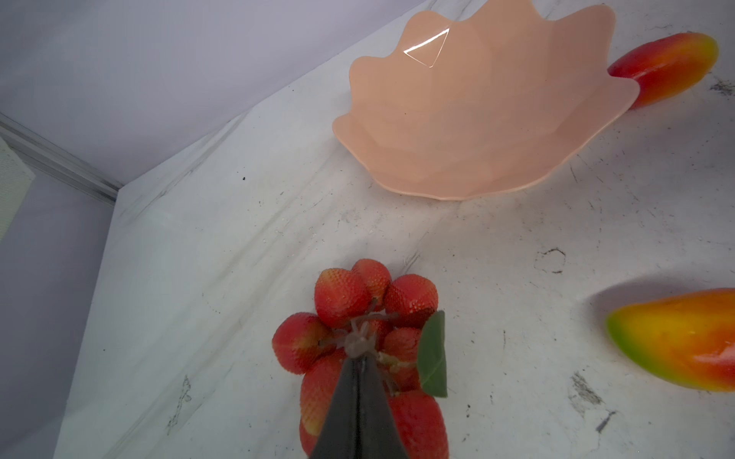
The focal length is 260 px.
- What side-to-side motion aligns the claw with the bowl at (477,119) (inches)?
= right 5.2
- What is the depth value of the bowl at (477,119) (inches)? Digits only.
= 11.3
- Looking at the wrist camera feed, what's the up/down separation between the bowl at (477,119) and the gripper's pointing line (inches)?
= up 2.3
